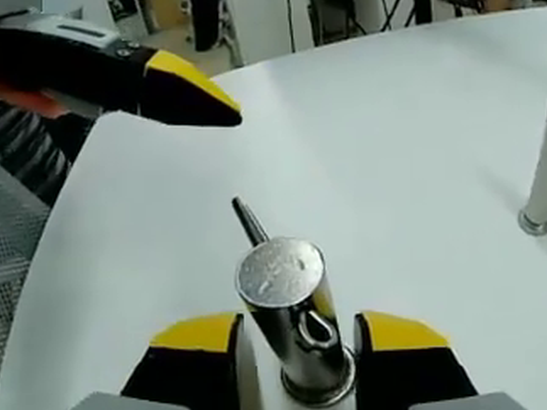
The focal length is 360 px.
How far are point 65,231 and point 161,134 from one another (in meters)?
0.122

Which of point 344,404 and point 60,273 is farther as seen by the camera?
point 60,273

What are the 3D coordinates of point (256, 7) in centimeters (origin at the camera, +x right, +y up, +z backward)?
(-9.0, 99.6, -162.5)

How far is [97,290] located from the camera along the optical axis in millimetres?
171

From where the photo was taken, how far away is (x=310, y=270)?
0.237 feet

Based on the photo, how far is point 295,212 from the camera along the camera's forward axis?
0.609ft

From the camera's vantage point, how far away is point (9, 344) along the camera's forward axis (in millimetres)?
148

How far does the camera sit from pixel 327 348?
3.31 inches

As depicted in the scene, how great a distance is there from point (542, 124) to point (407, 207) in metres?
0.127

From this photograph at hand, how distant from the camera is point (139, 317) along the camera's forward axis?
0.153 m

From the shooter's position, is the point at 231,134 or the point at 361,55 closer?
the point at 231,134

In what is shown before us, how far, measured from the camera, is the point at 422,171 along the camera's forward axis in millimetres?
185

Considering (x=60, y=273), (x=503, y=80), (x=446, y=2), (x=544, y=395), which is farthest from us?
(x=446, y=2)

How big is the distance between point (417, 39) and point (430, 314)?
33.3 centimetres

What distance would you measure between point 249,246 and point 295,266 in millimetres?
103

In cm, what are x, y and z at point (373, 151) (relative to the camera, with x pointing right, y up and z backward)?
(6.1, 3.1, -21.0)

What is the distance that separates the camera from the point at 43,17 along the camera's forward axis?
0.442 feet

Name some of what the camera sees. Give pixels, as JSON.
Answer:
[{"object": "cotter pin", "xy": [249, 224]}]
